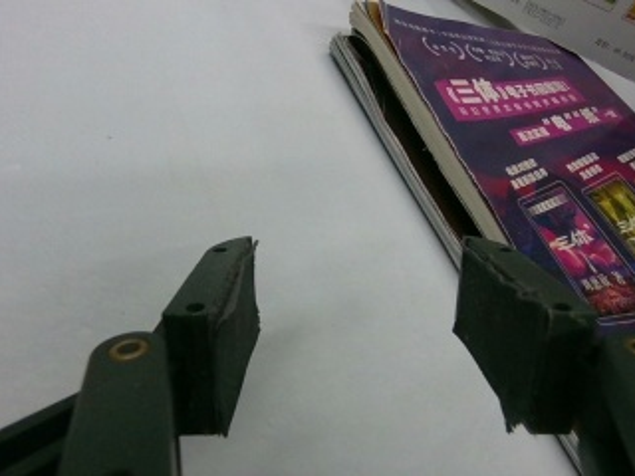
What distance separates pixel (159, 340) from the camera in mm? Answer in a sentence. It's 68 millimetres away.
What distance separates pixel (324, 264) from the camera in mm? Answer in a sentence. It's 157 millimetres away.
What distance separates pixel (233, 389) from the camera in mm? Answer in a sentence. It's 79 millimetres away.
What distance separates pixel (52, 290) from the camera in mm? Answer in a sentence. It's 122 millimetres away.
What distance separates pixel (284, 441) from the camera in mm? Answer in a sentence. It's 120 millimetres away.
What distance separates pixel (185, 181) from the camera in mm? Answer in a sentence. It's 157 millimetres away.
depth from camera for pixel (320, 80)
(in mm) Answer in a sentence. The depth is 217 millimetres.
